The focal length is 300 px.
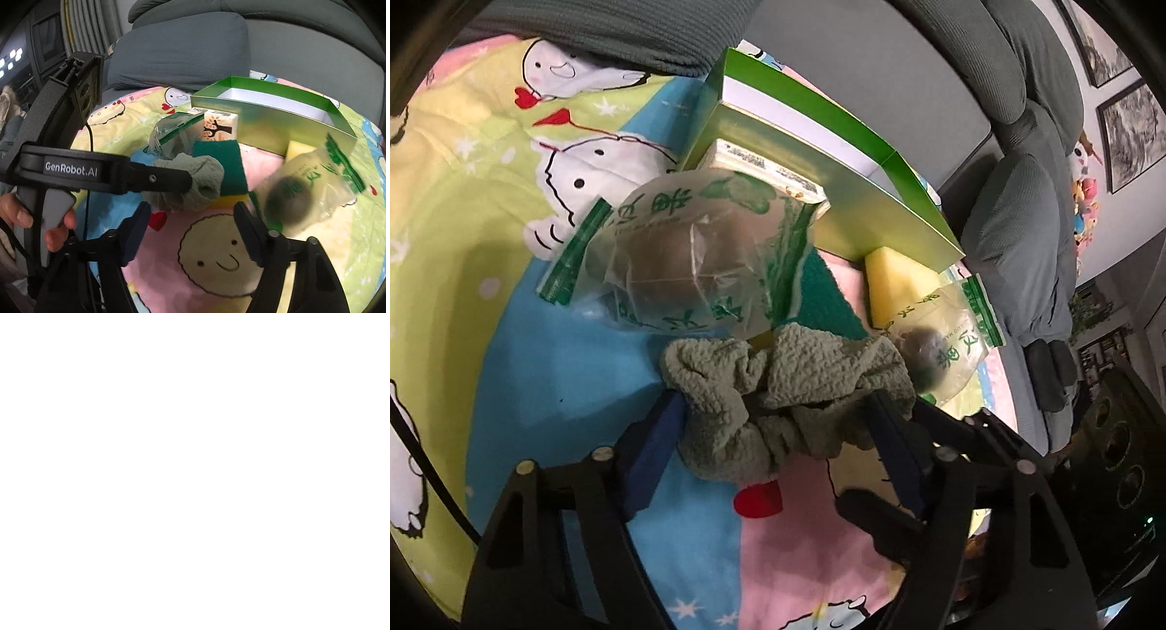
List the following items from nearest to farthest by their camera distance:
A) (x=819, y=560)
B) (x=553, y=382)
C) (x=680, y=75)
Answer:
(x=553, y=382), (x=819, y=560), (x=680, y=75)

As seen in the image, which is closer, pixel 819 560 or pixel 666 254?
pixel 666 254

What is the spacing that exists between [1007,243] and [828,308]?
23.34 inches

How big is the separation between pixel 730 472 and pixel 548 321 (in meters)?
0.10

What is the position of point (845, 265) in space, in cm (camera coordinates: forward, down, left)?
(24.2, -4.3, -5.4)

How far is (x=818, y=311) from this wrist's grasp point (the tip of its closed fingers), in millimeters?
51

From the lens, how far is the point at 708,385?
0.339 ft

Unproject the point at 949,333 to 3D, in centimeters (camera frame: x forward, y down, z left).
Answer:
(17.2, 1.1, -11.1)

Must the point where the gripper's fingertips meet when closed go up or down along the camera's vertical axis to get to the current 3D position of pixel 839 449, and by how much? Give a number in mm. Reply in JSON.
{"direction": "down", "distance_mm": 22}

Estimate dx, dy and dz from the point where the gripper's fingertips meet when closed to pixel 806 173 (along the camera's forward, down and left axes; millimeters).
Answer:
(33, -121, -16)

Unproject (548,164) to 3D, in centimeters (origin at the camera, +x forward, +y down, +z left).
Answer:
(11.9, -9.0, 13.7)

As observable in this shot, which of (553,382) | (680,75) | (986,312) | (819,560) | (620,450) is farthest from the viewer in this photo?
(680,75)

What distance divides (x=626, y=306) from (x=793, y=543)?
5.13 inches

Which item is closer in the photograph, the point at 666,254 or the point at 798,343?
the point at 666,254

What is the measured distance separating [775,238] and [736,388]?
0.06 meters

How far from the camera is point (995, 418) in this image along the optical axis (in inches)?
5.74

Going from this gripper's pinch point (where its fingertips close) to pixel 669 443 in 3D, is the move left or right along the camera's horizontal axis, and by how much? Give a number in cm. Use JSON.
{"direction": "left", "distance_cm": 3.8}

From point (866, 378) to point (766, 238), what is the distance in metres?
0.07

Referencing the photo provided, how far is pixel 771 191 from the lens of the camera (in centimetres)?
10.8

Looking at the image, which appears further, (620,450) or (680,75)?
(680,75)

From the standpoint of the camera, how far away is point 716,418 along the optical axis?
10.2 centimetres

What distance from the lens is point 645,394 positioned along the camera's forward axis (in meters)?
0.11

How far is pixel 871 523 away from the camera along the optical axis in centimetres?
8.5

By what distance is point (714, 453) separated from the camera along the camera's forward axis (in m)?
0.10

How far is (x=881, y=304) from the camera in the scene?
219 mm

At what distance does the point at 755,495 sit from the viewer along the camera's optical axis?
11.7 cm

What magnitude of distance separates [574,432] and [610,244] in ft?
0.24
